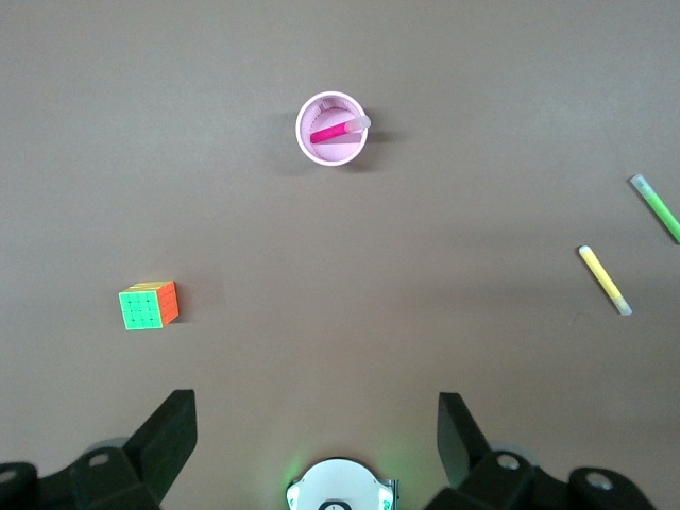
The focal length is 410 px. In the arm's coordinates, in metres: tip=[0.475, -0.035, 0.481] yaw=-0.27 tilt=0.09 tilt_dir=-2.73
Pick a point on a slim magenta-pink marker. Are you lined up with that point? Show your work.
Slim magenta-pink marker: pixel (357, 124)
Where the gripper would land: (359, 253)
Gap right in the image ≈ 0.003 m
Gap up in the image ≈ 0.175 m
Image right, in the arm's axes = (cos(yaw), sin(yaw)) = (cos(-0.27), sin(-0.27)) = (0.964, -0.267)
Image up, in the arm's axes = (-sin(yaw), cos(yaw)) = (0.267, 0.964)
Move = gap right × image right + gap up × image up = 0.003 × (0.964, -0.267) + 0.175 × (0.267, 0.964) = (0.050, 0.168) m
Goal = tip + move = (0.475, -0.035) + (0.050, 0.168) = (0.525, 0.133) m
Distance to move = √(0.050² + 0.168²) = 0.175 m
Lined up (within 0.02 m)? 0.175 ≥ 0.02, so no
